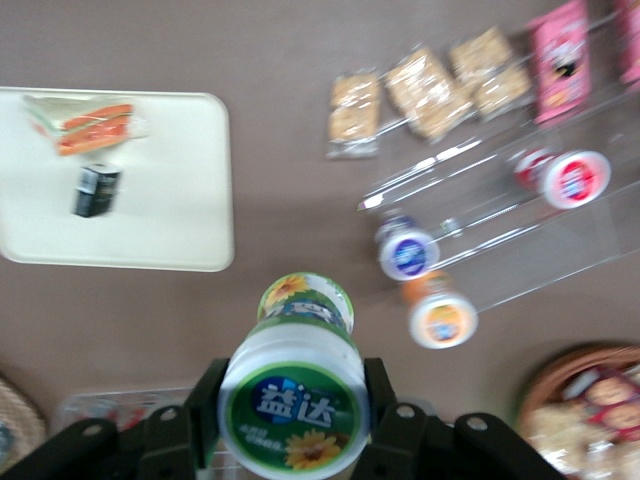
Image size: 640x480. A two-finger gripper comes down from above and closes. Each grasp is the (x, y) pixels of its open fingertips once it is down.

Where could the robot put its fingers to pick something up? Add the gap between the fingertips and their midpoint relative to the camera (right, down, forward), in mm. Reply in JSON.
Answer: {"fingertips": [[325, 112], [383, 117]], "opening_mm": 79, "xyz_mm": [40, -171, 523]}

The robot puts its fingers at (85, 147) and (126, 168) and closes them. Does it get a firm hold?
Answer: No

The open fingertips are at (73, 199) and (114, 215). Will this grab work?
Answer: Yes

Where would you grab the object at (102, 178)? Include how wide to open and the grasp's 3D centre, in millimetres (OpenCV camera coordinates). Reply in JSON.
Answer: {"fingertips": [[72, 186], [125, 189]], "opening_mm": 79, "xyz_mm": [-326, -76, 554]}

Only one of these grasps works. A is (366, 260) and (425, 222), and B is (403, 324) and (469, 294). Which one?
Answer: B

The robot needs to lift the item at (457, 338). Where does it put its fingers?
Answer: [[391, 313], [474, 285]]

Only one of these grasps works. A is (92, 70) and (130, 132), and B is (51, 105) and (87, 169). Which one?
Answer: B

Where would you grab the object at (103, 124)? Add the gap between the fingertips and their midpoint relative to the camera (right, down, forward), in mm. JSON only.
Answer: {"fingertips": [[54, 103], [95, 165]], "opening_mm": 87, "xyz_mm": [-319, -135, 488]}

